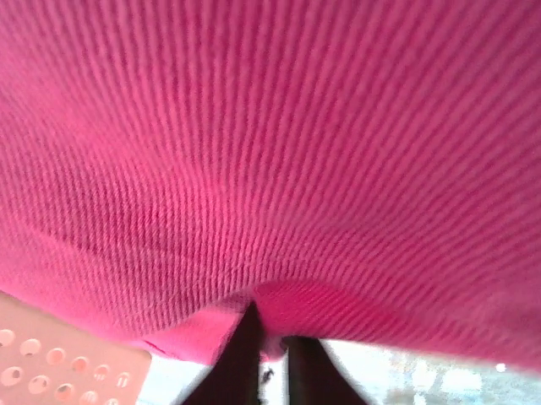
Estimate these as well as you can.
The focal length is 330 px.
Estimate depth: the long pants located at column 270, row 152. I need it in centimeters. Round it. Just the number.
7
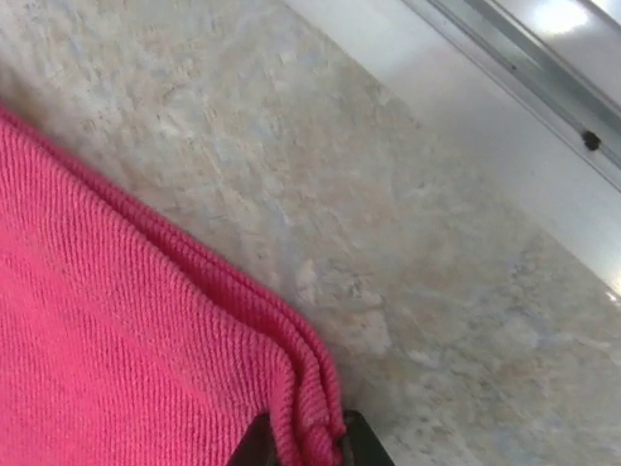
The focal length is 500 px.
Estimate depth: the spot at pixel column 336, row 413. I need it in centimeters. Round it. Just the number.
9
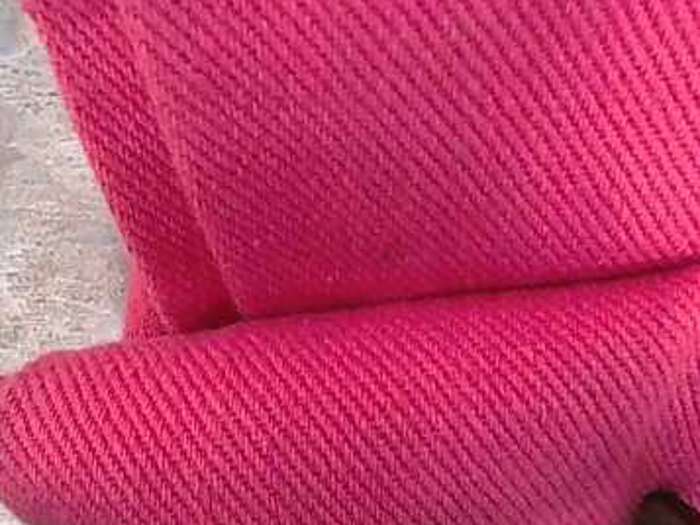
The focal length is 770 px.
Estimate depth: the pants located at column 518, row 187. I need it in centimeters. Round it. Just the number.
8
